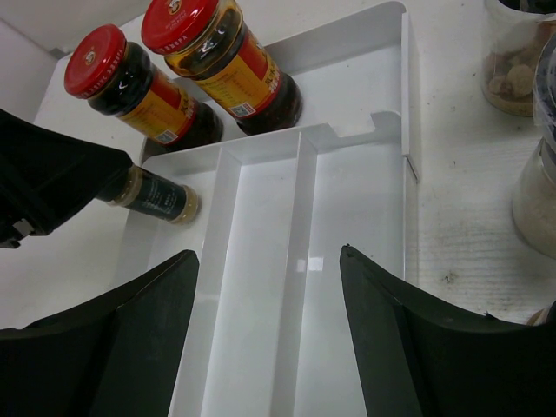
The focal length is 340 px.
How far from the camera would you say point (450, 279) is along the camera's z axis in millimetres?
214

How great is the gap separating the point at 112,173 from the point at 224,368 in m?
0.172

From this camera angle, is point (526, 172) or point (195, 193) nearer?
point (526, 172)

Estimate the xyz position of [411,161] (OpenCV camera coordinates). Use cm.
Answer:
(8.4, -3.2, 21.6)

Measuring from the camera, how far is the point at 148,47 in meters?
0.228

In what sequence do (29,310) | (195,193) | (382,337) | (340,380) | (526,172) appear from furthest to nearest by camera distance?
(29,310) → (195,193) → (340,380) → (526,172) → (382,337)

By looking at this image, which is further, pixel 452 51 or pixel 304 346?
pixel 452 51

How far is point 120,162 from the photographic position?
0.255m

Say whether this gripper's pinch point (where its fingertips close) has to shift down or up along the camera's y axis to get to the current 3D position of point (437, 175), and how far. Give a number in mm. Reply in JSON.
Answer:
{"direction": "up", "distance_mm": 45}

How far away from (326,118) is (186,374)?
0.783ft

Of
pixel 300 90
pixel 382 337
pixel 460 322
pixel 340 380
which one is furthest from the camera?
pixel 300 90

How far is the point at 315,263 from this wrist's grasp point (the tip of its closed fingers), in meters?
0.116

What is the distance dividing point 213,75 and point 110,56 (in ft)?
0.267

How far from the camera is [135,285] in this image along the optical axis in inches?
3.98

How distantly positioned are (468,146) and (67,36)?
0.792 metres

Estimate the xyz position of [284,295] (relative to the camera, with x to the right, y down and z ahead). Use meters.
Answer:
(0.003, 0.058, 0.235)

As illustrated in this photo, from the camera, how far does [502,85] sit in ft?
0.692

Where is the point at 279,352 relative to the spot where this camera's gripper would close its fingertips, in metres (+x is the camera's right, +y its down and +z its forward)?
(0.005, 0.074, 0.077)

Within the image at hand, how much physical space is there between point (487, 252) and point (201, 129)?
0.263 m

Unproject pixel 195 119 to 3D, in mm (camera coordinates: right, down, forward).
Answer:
(-81, -89, 328)

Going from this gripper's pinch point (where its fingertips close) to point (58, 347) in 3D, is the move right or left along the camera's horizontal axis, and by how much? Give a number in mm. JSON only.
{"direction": "left", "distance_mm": 32}

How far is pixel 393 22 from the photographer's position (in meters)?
0.270

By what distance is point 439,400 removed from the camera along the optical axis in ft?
0.208

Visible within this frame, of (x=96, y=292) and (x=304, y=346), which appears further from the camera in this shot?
(x=96, y=292)

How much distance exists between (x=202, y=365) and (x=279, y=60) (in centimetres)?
28.0

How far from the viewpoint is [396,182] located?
0.810 feet

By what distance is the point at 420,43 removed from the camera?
0.281 meters
